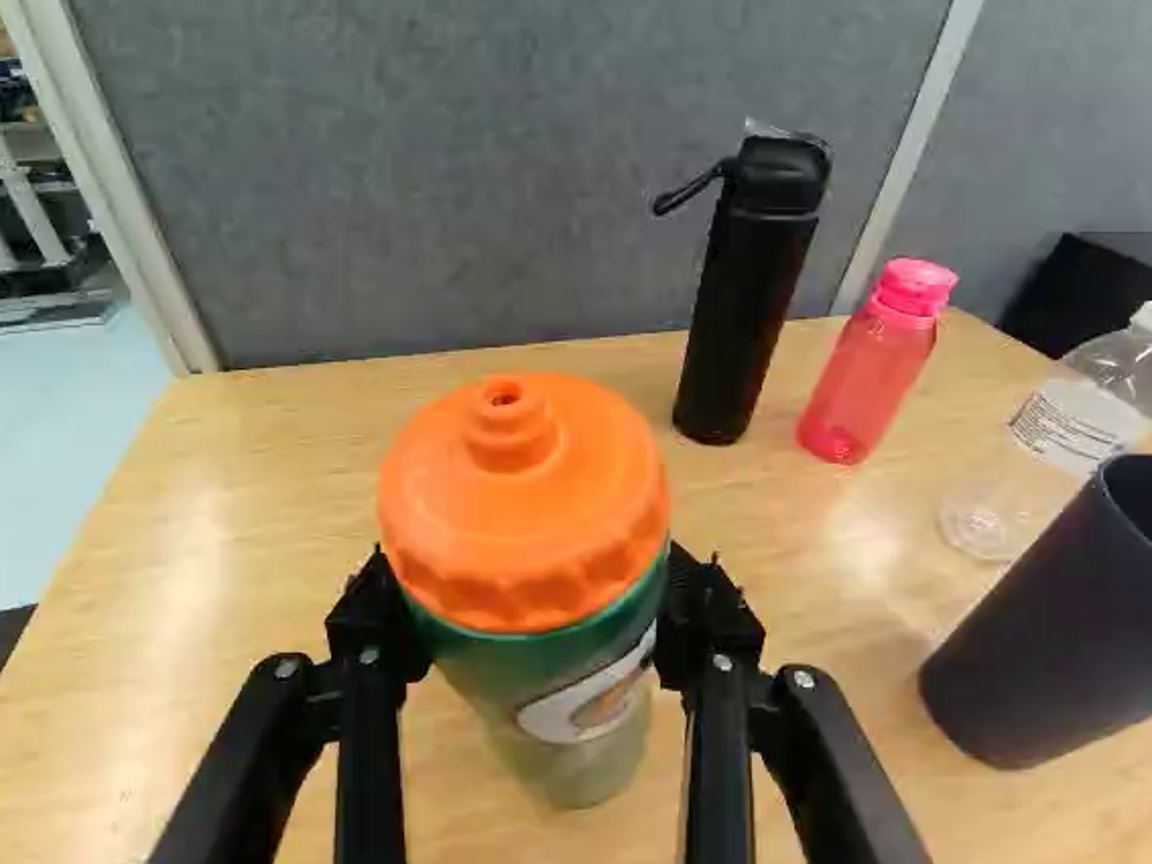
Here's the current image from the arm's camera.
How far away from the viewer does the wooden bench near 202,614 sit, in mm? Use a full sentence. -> The distance between the lens and the wooden bench near 202,614 is 319 mm.
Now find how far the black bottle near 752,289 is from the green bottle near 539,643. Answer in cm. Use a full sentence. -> distance from the green bottle near 539,643 to the black bottle near 752,289 is roughly 35.8 cm
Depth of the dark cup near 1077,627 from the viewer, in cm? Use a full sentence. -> The dark cup near 1077,627 appears at a camera distance of 20.0 cm.
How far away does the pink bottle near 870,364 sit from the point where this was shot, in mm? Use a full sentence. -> The pink bottle near 870,364 appears at a camera distance of 394 mm.
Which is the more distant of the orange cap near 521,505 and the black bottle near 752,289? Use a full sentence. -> Measured from the camera, the farther of the orange cap near 521,505 and the black bottle near 752,289 is the black bottle.
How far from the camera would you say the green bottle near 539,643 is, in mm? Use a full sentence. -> In this image, the depth of the green bottle near 539,643 is roughly 96 mm.
